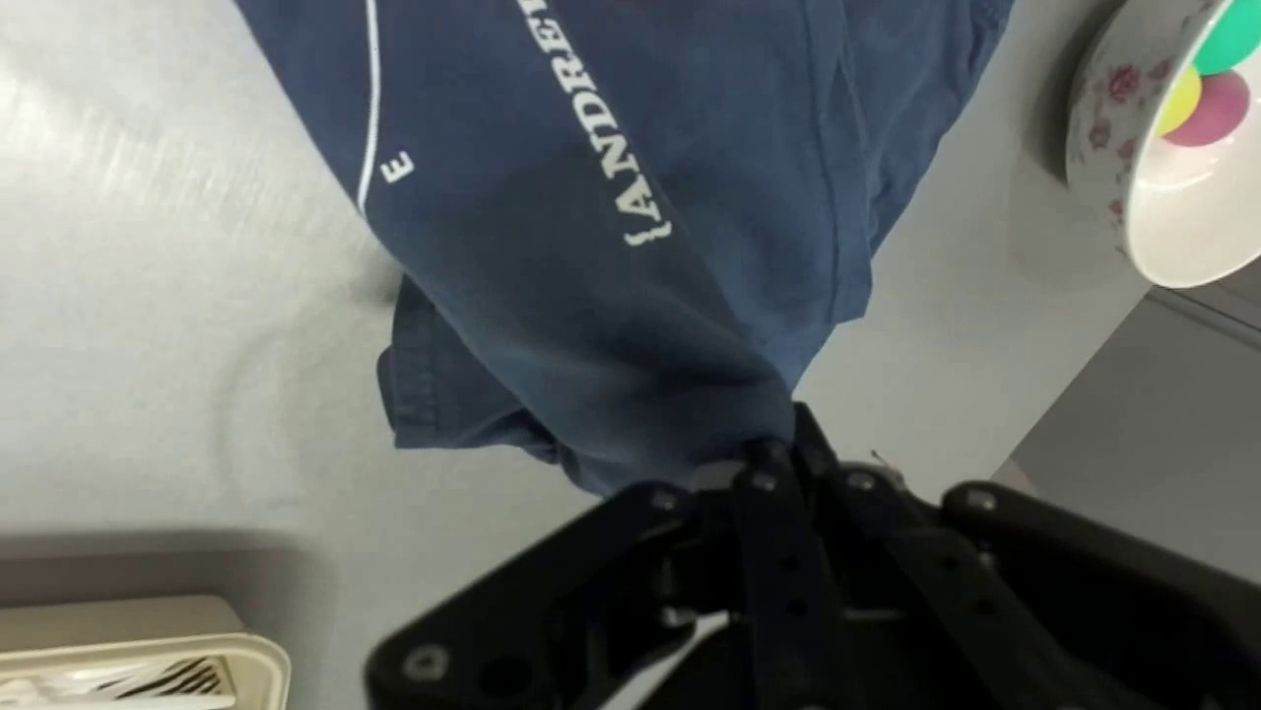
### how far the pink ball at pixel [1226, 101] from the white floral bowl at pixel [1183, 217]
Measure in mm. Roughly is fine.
61 mm

